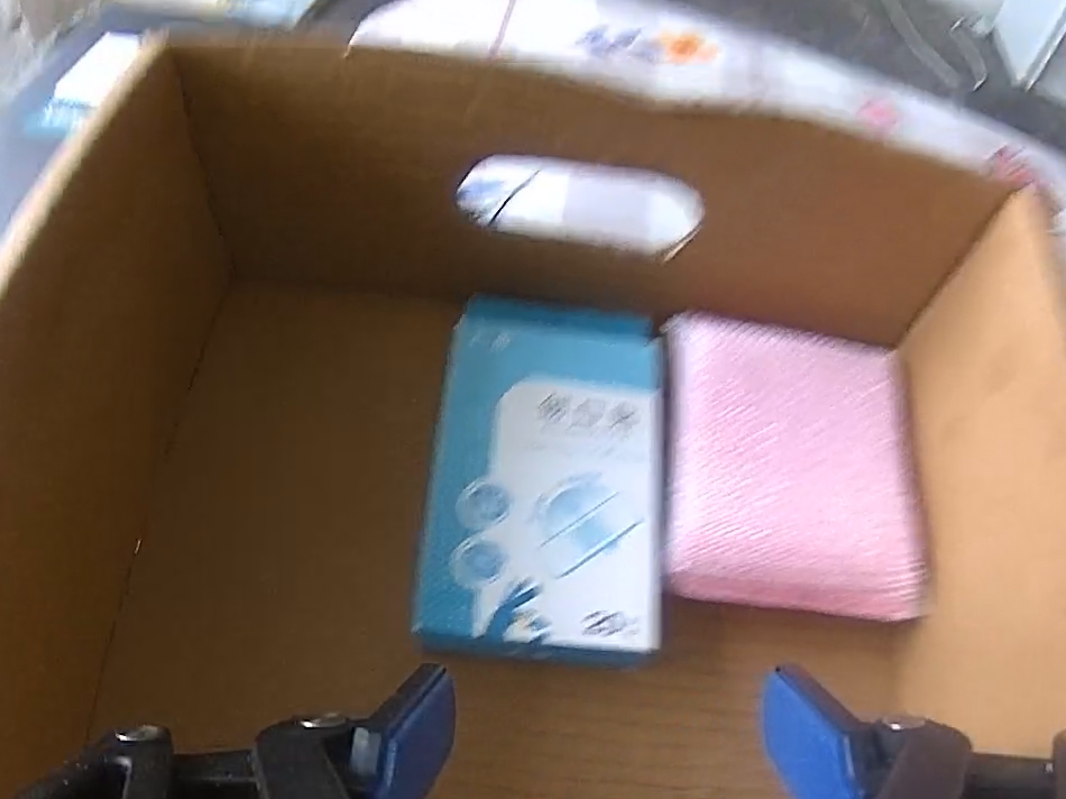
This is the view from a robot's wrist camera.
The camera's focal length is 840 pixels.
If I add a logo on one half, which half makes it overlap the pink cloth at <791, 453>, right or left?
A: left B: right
B: right

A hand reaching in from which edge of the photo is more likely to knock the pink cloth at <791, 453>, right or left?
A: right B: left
A: right

